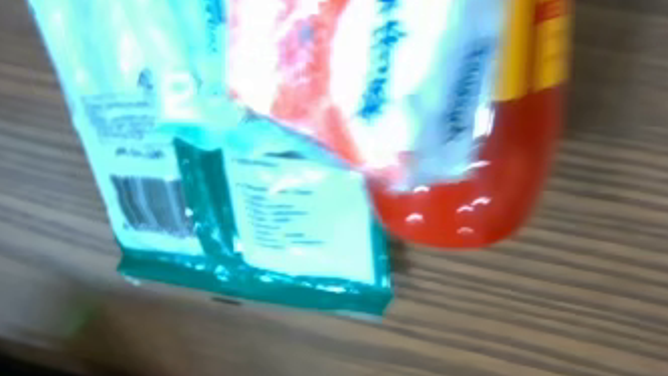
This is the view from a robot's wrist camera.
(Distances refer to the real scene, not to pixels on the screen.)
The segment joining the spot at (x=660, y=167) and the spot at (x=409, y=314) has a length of 13 cm.
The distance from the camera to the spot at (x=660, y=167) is 22 cm.
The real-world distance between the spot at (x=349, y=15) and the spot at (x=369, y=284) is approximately 15 cm.
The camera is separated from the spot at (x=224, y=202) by 28 cm.
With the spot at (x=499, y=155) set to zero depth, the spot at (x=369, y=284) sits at 10 cm.
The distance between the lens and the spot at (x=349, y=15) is 14 cm.
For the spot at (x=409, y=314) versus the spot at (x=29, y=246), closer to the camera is the spot at (x=409, y=314).
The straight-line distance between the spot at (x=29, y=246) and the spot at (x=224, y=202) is 15 cm.
